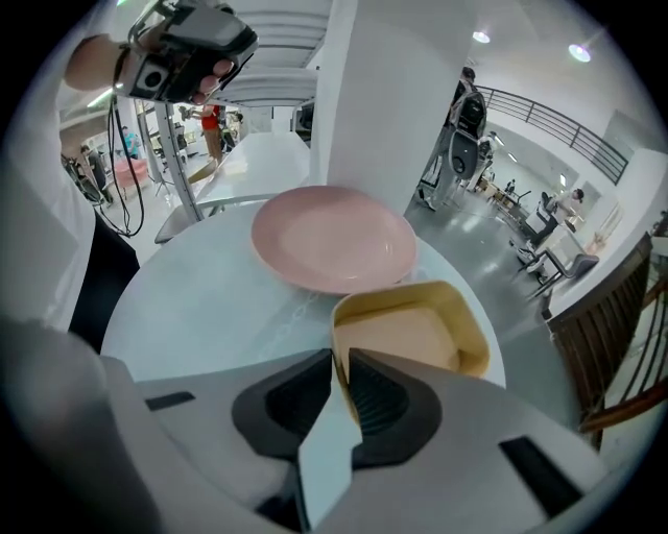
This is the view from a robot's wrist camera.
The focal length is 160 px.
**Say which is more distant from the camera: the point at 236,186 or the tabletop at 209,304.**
point at 236,186

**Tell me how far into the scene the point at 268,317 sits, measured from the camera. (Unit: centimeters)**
17.9

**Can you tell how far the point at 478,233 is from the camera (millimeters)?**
1527

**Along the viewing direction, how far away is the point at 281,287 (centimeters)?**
20.6

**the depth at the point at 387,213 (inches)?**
11.3

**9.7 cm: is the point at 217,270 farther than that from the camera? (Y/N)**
Y

